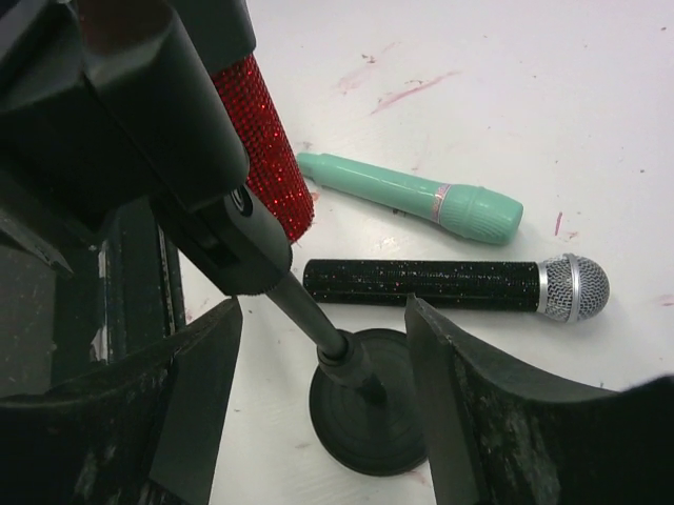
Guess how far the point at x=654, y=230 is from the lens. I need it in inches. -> Maybe 13.3 in.
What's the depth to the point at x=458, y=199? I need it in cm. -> The point at x=458, y=199 sits about 34.7 cm away.
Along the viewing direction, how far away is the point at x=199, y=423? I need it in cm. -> It's roughly 10.5 cm from the lens.
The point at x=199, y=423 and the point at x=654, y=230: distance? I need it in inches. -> 15.0 in or so.
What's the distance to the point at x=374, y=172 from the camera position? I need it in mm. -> Maybe 393 mm.
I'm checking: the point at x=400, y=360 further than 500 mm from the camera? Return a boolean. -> False
